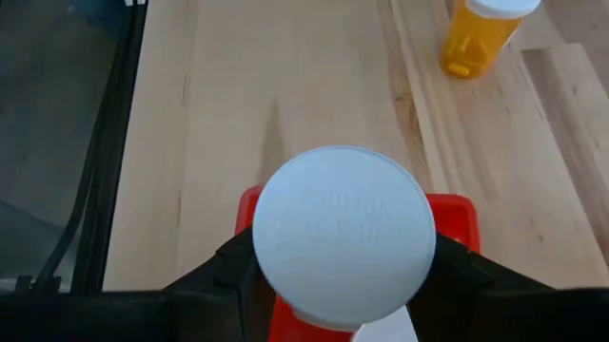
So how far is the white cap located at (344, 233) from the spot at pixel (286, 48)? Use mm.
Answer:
221 millimetres
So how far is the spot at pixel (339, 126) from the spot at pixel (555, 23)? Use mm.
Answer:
193 millimetres
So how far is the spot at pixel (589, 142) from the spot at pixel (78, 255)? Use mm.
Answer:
356 millimetres
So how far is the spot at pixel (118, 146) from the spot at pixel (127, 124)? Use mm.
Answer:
20 millimetres
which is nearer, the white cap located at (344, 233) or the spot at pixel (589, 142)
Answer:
the white cap located at (344, 233)
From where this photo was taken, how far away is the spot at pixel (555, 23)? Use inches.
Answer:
9.5 inches
